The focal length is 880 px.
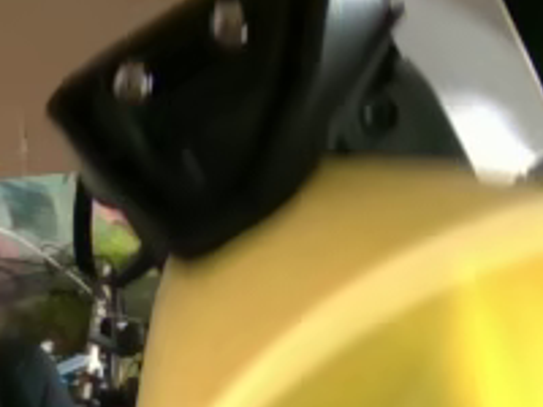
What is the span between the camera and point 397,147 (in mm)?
178

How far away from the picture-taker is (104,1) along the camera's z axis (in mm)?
849

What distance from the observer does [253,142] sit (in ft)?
0.502

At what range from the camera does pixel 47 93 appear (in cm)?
87.2

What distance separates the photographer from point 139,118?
15.9 cm

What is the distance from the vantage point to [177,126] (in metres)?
0.157

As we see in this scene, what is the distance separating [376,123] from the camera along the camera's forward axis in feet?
0.575

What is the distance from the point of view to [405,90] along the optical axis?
0.587ft
